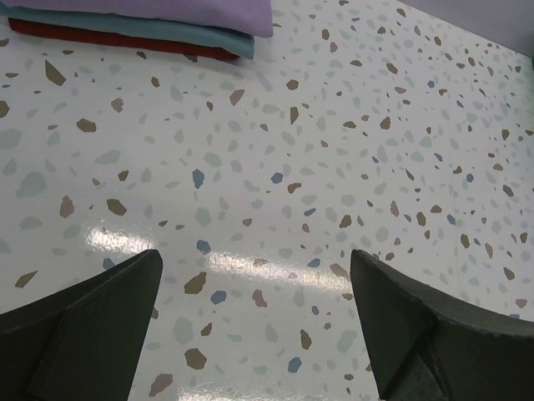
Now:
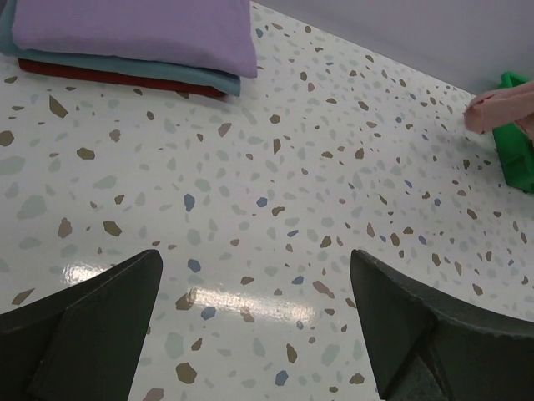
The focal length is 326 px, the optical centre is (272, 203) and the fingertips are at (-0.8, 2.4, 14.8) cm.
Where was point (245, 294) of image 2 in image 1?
[258, 277]
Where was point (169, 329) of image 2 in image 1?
[178, 314]
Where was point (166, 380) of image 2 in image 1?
[175, 365]
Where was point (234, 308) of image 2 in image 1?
[246, 292]
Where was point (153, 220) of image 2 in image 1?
[160, 198]
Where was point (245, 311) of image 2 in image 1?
[257, 295]
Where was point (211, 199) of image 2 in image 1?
[222, 175]
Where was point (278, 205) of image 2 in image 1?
[294, 181]
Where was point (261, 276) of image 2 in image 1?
[275, 258]
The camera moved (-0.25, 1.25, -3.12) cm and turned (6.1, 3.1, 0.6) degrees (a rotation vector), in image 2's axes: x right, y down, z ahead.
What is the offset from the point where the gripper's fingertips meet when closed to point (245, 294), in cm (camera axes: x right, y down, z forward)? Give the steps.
Match in image 1: (258, 277)
Lens distortion: small
Without the rotation = (258, 277) rotated by (-6.1, -3.1, -0.6) degrees = (241, 315)
Shift in y = 315 - 294 = 21 px
Pixels from centre = 315 - 203 = 112 px
Depth = (focal length * move down - pixels from centre * move ahead) / shift = (326 * 1.25 - 112 * (-3.12)) / 21 = (407.5 - (-349.44)) / 21 = 756.94 / 21 = 36.0 cm
Right of the camera = (x - centre x) * depth / focal length = (245 - 272) * 36.0 / 326 = -3.0 cm
Down from the camera = (y - centre y) * depth / focal length = (294 - 203) * 36.0 / 326 = 10.0 cm
Offset = (right, down, depth) - fingertips = (-3.0, 10.0, 36.0) - (-0.8, 2.4, 14.8) = (-2.2, 7.6, 21.2) cm
Between the fingers? no
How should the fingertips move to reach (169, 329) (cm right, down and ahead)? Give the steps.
Match in image 1: (178, 314)
Lens distortion: small
Without the rotation = (178, 314) rotated by (-6.1, -3.1, -0.6) degrees = (155, 358)
Shift in y = 358 - 329 = 29 px
Pixels from centre = 358 - 203 = 155 px
Depth = (focal length * move down - pixels from centre * move ahead) / shift = (326 * 1.25 - 155 * (-3.12)) / 29 = (407.5 - (-483.6)) / 29 = 891.1 / 29 = 30.7 cm
Right of the camera = (x - centre x) * depth / focal length = (169 - 272) * 30.7 / 326 = -9.7 cm
Down from the camera = (y - centre y) * depth / focal length = (329 - 203) * 30.7 / 326 = 11.9 cm
Offset = (right, down, depth) - fingertips = (-9.7, 11.9, 30.7) - (-0.8, 2.4, 14.8) = (-8.9, 9.5, 15.9) cm
Between the fingers? no
